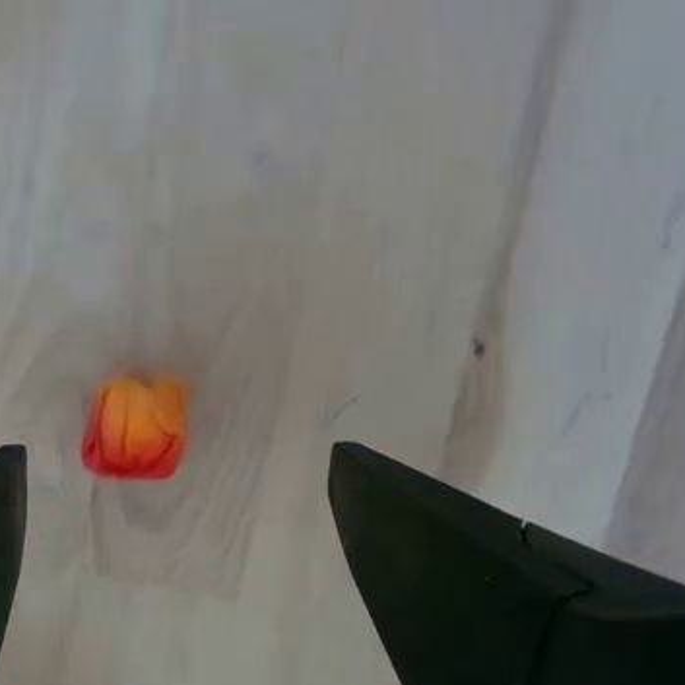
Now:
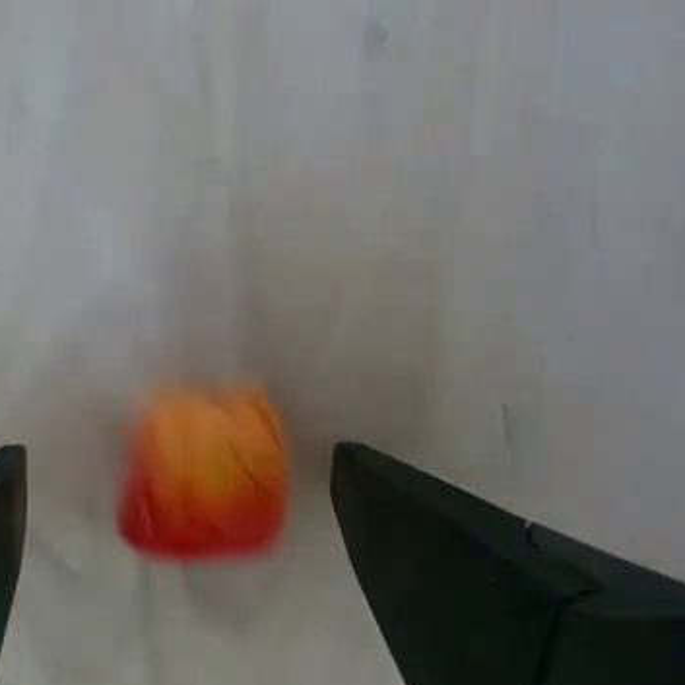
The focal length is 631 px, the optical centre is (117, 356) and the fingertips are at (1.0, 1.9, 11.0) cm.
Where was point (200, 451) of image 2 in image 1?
[134, 413]
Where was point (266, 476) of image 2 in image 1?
[175, 432]
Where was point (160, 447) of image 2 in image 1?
[108, 409]
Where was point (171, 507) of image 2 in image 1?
[113, 446]
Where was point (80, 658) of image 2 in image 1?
[50, 539]
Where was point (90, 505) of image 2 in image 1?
[61, 442]
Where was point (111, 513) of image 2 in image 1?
[75, 447]
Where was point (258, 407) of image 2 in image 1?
[174, 390]
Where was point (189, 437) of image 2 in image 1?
[128, 404]
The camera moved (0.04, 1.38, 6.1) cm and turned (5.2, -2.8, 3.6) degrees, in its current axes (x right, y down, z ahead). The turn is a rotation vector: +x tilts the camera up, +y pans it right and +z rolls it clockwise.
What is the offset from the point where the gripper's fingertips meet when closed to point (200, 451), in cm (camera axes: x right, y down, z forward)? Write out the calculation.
Match in image 1: (134, 413)
Lens distortion: small
Without the rotation = (134, 413) rotated by (-5.2, 2.8, -3.6) degrees = (171, 469)
Parallax in x = 171 - 200 = -29 px
Pixels from centre = 171 - 117 = 54 px
Depth = (focal length * move right - pixels from centre * move ahead) / parallax = (631 * 0.04 - 54 * 6.1) / (-29) = (25.24 - 329.4) / (-29) = -304.16 / (-29) = 10.5 cm
Right of the camera = (x - centre x) * depth / focal length = (200 - 117) * 10.5 / 631 = 1.4 cm
Down from the camera = (y - centre y) * depth / focal length = (451 - 356) * 10.5 / 631 = 1.6 cm
Offset = (right, down, depth) - fingertips = (1.4, 1.6, 10.5) - (1.0, 1.9, 11.0) = (0.4, -0.3, -0.5) cm
Would the fingertips close on that exact spot? yes
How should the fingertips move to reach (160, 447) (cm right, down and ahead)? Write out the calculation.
Match in image 1: (108, 409)
Lens distortion: small
Without the rotation = (108, 409) rotated by (-5.2, 2.8, -3.6) degrees = (144, 467)
Parallax in y = 467 - 447 = 20 px
Pixels from centre = 467 - 356 = 111 px
Depth = (focal length * move down - pixels from centre * move ahead) / parallax = (631 * 1.38 - 111 * 6.1) / 20 = (870.78 - 677.1) / 20 = 193.68 / 20 = 9.7 cm
Right of the camera = (x - centre x) * depth / focal length = (160 - 117) * 9.7 / 631 = 0.7 cm
Down from the camera = (y - centre y) * depth / focal length = (447 - 356) * 9.7 / 631 = 1.4 cm
Offset = (right, down, depth) - fingertips = (0.7, 1.4, 9.7) - (1.0, 1.9, 11.0) = (-0.3, -0.5, -1.3) cm
Would the fingertips close on that exact spot? yes
